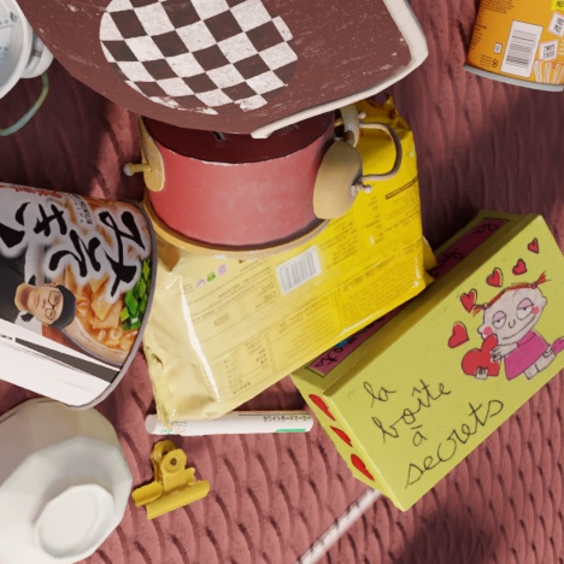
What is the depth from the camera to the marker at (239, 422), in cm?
80.7
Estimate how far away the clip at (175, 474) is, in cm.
78.8
